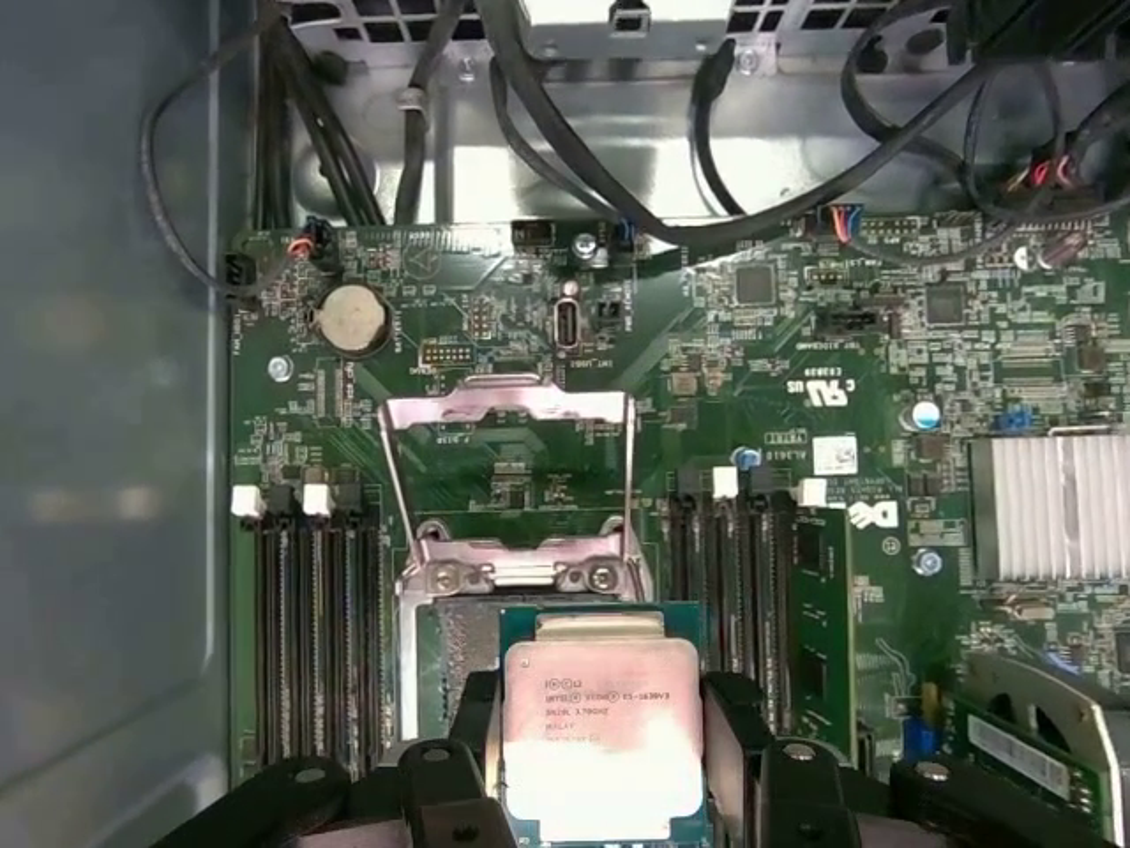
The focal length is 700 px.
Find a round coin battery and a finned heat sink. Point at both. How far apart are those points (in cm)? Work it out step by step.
Round coin battery: pixel (352, 320), depth ≈ 21.1 cm
Finned heat sink: pixel (1051, 504), depth ≈ 20.2 cm
Difference in the image plane ≈ 21.3 cm
Depth difference = 21.1 − 20.2 = 0.9 cm
Total distance = √(difference in the image plane² + depth difference²) = √(21.3² + 0.9²) = 21.3 cm
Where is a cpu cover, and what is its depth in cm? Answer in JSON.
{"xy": [505, 398], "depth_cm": 21.4}
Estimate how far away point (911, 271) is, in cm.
21.4
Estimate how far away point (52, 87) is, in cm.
14.6
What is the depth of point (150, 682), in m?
0.177
